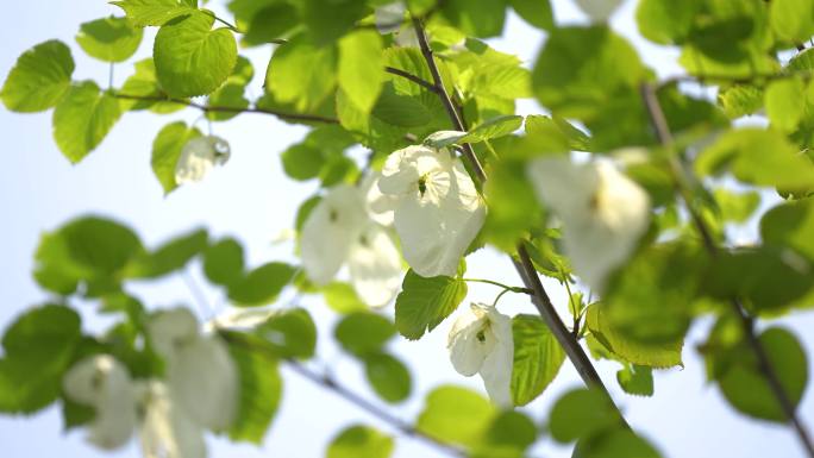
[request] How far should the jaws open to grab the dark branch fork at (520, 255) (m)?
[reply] 0.02
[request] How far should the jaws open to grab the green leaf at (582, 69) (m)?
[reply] 0.08
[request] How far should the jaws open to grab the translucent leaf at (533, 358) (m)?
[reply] 0.06
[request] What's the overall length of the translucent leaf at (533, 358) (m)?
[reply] 0.10
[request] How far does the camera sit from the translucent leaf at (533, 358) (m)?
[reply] 1.42
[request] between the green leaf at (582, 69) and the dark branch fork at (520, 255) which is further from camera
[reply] dark branch fork
